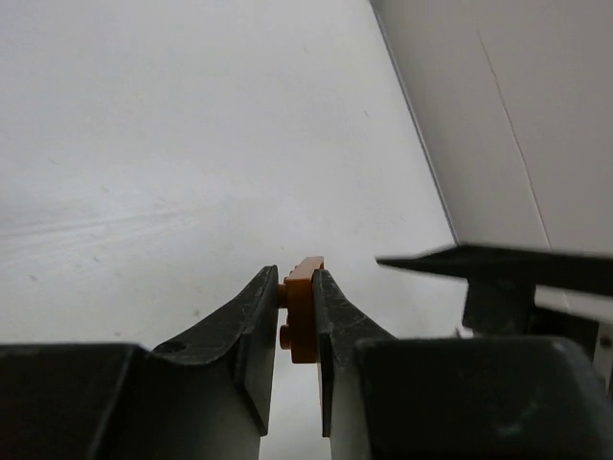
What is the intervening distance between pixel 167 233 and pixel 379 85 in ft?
1.71

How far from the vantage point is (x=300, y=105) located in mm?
526

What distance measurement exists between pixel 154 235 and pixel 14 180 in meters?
0.11

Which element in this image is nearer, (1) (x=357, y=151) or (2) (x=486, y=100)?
(1) (x=357, y=151)

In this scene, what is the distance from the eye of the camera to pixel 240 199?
415 millimetres

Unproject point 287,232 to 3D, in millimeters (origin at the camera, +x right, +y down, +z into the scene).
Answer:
(-26, -4, 452)

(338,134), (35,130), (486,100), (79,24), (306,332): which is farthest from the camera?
(486,100)

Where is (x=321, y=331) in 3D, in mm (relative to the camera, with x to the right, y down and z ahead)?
(3, 22, 86)

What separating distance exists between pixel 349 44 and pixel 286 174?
33.7cm

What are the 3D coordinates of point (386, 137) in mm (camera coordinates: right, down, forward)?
(138, -175, 671)

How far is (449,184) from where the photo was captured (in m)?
0.81

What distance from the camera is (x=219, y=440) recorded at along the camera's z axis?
0.06 m

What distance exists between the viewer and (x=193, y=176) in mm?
382

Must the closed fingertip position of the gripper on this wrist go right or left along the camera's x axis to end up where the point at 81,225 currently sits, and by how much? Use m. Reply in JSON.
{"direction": "left", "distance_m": 0.178}

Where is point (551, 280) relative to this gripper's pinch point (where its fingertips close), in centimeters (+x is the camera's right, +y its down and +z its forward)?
(13.1, 0.7, 4.3)

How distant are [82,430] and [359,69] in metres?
0.72

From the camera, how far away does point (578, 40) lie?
0.62 metres

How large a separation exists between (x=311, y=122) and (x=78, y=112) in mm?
301

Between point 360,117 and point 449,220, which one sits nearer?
point 360,117

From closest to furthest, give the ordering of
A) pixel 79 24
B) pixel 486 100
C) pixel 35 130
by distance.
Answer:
pixel 35 130, pixel 79 24, pixel 486 100

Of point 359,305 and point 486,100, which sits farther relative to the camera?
point 486,100

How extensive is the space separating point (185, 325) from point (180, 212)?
0.11 metres

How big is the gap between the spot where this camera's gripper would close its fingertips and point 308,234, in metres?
0.33

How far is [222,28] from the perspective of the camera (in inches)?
18.12

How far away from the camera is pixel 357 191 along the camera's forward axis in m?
0.57

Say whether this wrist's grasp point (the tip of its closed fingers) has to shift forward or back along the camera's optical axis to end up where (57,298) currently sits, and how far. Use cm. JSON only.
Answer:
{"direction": "forward", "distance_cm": 12.8}

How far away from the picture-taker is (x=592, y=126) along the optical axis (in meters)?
0.63
